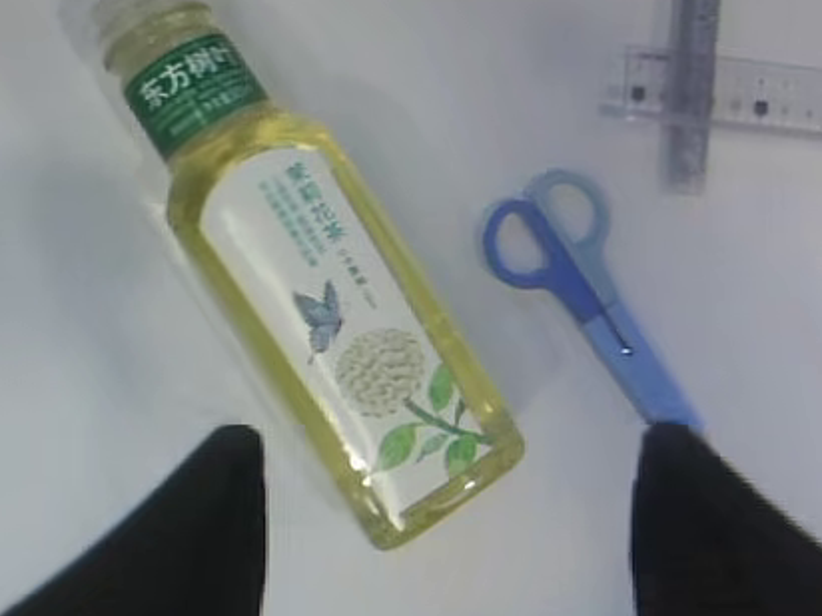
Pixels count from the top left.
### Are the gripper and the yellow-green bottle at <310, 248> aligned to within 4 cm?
no

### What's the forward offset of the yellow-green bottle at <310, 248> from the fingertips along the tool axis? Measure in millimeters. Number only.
177

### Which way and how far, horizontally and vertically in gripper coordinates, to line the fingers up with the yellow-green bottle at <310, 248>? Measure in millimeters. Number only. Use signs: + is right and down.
(-42, 39)

